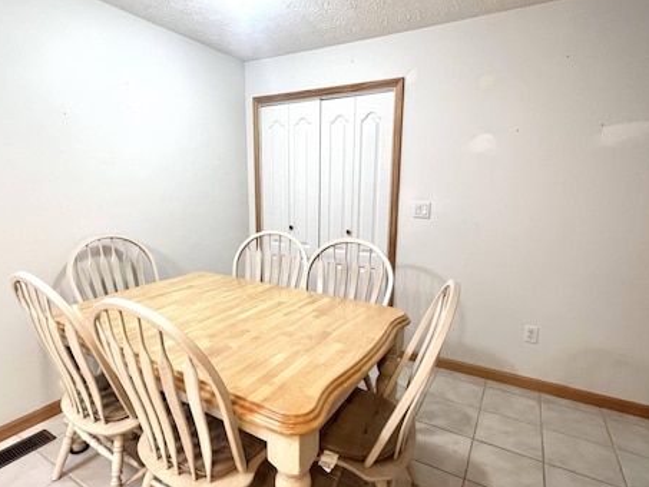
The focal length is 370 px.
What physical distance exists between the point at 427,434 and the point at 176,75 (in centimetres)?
265

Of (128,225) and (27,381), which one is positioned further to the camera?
(128,225)

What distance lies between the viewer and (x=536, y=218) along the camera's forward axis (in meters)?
2.22

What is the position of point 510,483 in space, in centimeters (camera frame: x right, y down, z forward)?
(79, 103, 156)

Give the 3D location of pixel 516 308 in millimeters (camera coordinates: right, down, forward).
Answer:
(1172, 410, 2323)

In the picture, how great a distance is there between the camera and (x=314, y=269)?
3008mm

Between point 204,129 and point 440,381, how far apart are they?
7.90 ft

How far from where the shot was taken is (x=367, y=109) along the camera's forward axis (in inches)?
103

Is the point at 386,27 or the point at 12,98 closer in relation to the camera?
the point at 12,98

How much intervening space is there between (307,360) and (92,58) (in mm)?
2005

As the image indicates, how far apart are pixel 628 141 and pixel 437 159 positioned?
924mm

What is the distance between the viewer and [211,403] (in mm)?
984

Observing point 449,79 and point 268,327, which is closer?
point 268,327

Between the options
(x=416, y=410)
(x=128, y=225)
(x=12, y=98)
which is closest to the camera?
(x=416, y=410)

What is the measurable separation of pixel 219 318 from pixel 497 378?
1888 millimetres

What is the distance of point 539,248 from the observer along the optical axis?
223cm

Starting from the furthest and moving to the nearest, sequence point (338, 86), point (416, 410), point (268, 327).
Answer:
point (338, 86)
point (268, 327)
point (416, 410)

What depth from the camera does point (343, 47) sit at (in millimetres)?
2629

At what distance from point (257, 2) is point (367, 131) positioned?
3.41 feet

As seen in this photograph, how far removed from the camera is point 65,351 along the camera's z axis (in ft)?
3.74

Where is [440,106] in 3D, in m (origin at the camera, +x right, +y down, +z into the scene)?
(0.71, -0.84, 2.39)

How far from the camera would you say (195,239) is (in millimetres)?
2707

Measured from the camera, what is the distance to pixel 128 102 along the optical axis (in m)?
2.15
